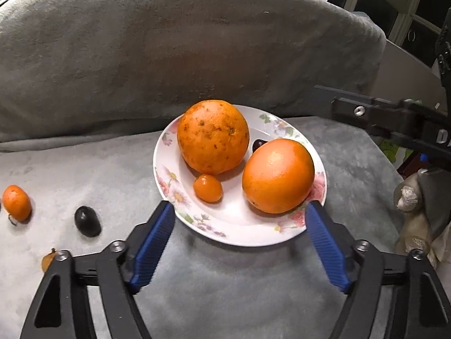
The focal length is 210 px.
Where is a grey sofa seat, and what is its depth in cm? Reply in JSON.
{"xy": [230, 290], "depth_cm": 14.2}
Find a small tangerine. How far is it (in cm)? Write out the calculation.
Pixel: (207, 188)
Endpoints: (193, 188), (222, 188)
Apparent size = 222 - 193 = 29 px
True size ≈ 2.7 cm
Depth = focal length · true size / apparent size = 210 · 2.7 / 29 = 19.6 cm
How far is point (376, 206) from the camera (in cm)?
23.2
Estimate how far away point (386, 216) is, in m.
0.22
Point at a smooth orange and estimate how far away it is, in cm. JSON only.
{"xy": [277, 176], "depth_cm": 16.5}
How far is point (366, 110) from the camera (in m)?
0.10
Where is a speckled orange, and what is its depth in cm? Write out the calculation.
Pixel: (212, 136)
Endpoints: (213, 100), (213, 175)
Apparent size = 175 - 100 = 75 px
True size ≈ 7.0 cm
Depth = focal length · true size / apparent size = 210 · 7.0 / 75 = 19.6 cm
